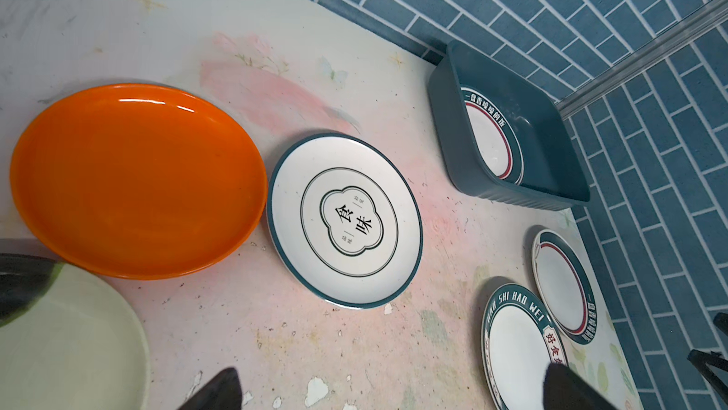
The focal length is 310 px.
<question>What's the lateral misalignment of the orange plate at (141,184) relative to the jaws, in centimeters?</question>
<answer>left 18.9 cm</answer>
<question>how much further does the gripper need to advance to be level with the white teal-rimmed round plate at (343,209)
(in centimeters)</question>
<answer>23.4 cm</answer>
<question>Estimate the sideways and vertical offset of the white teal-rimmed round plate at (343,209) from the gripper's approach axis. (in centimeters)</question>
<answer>left 4.8 cm, down 7.2 cm</answer>
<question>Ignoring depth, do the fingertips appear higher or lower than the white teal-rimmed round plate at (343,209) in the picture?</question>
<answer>lower</answer>
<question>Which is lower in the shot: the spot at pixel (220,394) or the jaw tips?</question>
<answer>the spot at pixel (220,394)</answer>
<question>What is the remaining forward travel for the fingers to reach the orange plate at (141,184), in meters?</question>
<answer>0.158 m</answer>
